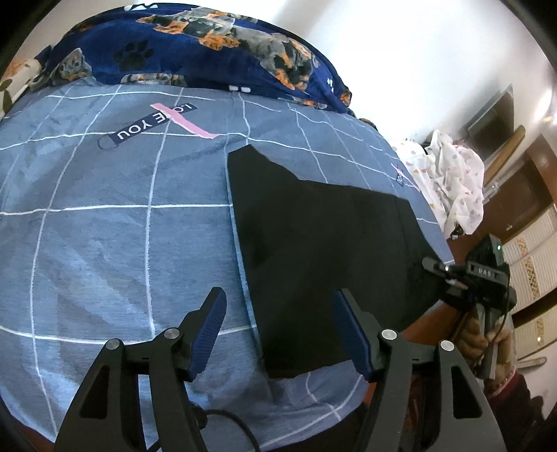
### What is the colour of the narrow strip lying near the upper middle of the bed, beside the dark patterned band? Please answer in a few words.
Pink

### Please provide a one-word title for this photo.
Laundry

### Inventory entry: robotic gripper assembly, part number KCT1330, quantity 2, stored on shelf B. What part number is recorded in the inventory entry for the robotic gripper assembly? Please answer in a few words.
KCT1330

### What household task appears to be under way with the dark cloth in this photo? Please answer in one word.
Folding

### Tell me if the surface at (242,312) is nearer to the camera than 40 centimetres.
yes

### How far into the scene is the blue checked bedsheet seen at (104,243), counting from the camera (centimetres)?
about 14.4 centimetres

